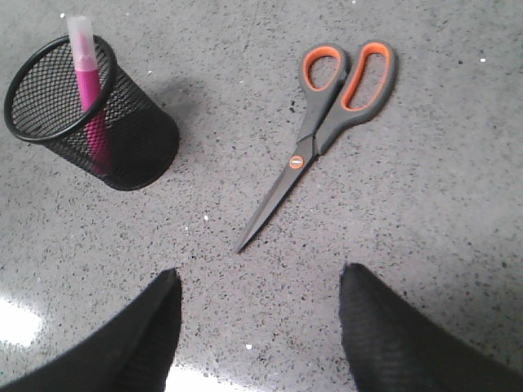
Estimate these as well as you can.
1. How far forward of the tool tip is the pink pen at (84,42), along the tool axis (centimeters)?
It's 20.0 centimeters.
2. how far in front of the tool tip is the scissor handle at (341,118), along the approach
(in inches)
7.8 inches.
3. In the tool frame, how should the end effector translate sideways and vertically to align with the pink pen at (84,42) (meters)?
The gripper should go 0.122 meters left and 0.067 meters up.
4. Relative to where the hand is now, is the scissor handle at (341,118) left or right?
Right for the scissor handle at (341,118).
